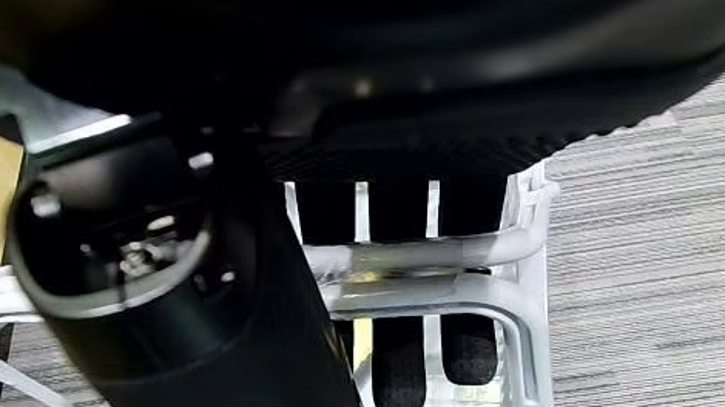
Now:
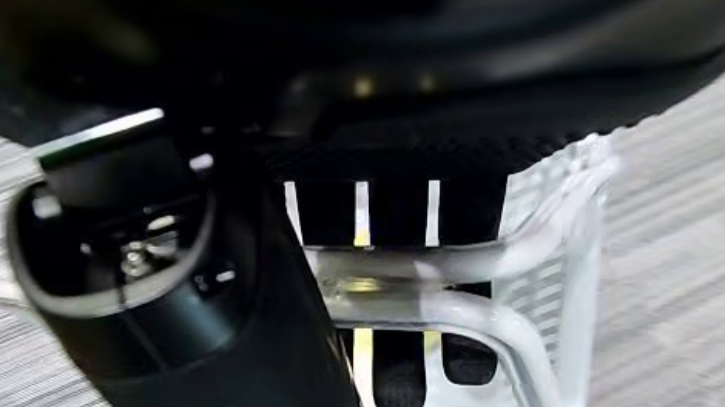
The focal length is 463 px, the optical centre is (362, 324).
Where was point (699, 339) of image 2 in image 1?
out of view
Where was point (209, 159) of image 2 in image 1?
on the gripper
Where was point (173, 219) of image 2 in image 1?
on the gripper
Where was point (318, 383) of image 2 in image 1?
on the gripper
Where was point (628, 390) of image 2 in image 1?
out of view
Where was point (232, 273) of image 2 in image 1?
on the gripper
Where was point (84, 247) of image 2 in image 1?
on the gripper
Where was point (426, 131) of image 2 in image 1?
on the gripper
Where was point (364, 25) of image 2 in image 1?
on the gripper
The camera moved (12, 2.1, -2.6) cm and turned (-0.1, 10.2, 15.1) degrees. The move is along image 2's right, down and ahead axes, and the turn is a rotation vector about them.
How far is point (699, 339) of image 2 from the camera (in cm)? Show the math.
Match in image 1: out of view, so can't triangulate
Depth by eye ≈ 64.3 cm
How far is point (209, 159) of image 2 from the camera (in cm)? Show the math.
Match in image 1: it moves with the camera, so can't triangulate
Depth by eye ≈ 5.5 cm
